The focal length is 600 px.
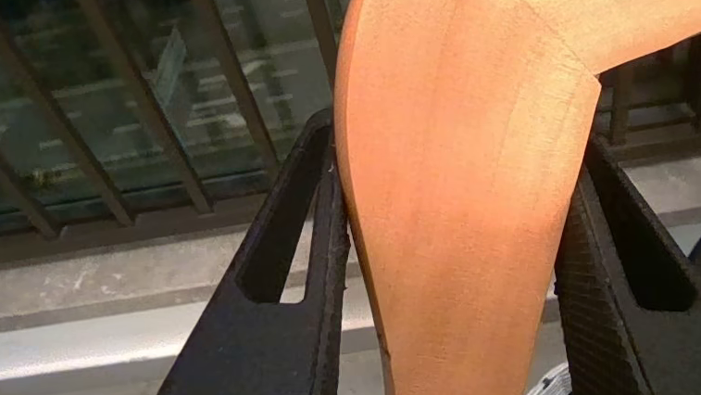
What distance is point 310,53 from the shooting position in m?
0.758

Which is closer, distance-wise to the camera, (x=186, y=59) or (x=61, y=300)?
(x=186, y=59)

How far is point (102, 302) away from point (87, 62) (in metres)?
0.387

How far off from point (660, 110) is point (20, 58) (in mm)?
868

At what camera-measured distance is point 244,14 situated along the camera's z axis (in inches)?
28.18

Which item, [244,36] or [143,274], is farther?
[143,274]

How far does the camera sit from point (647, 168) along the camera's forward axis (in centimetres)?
88.6

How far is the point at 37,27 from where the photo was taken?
0.727 metres

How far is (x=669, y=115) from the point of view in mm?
858

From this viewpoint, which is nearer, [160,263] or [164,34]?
[164,34]

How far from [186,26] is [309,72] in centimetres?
16.0

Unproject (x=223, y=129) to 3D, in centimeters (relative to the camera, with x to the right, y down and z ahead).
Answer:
(-17.3, -9.6, 84.4)

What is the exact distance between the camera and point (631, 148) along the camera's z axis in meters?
0.864

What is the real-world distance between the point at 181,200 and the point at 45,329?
304mm

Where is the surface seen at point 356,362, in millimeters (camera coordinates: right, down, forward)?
(13, 281, 1059)

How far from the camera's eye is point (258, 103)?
808 mm

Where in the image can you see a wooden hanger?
(506, 26)

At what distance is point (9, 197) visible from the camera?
2.942 feet
